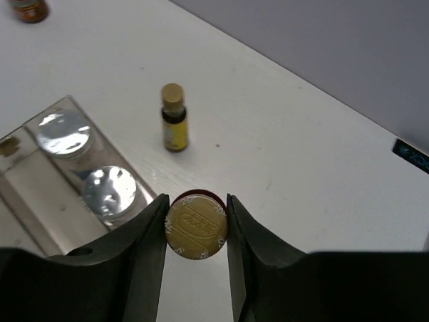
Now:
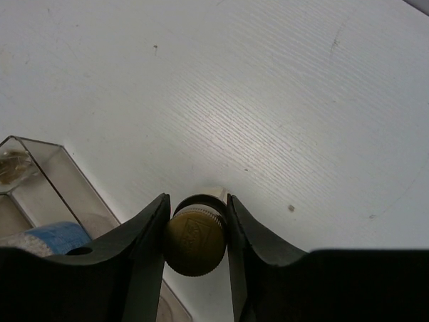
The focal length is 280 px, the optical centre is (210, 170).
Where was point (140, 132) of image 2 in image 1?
[132, 109]
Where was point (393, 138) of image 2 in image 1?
[265, 111]
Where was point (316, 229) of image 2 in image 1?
[231, 155]
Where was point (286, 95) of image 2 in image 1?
[211, 92]
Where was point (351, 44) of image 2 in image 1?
[241, 71]
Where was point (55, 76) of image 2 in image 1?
[81, 80]
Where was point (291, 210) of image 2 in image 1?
[218, 146]
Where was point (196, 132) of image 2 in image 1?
hidden
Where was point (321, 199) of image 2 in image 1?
[232, 140]
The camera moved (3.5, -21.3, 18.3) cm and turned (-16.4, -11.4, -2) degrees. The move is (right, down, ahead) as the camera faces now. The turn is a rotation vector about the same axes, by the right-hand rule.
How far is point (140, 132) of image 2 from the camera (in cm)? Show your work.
Match in image 1: (132, 109)
Lens distortion: small
Without the rotation = (132, 109) rotated by (16.4, 11.4, 2) degrees = (188, 19)
Parallax in y = 19 - 132 = -113 px
Pixels from centre = 19 - 170 = -151 px
Depth = (focal length · move down - pixels from centre · move ahead) / parallax = (280 · (-21.3) - (-151) · 18.3) / (-113) = (-5964 - (-2763.3)) / (-113) = -3200.7 / (-113) = 28.3 cm
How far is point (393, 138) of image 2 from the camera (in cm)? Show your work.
Match in image 1: (265, 111)
Lens distortion: small
Without the rotation = (265, 111) rotated by (16.4, 11.4, 2) degrees = (341, 15)
Parallax in y = 15 - 138 = -123 px
Pixels from centre = 15 - 170 = -155 px
Depth = (focal length · move down - pixels from centre · move ahead) / parallax = (280 · (-21.3) - (-155) · 18.3) / (-123) = (-5964 - (-2836.5)) / (-123) = -3127.5 / (-123) = 25.4 cm
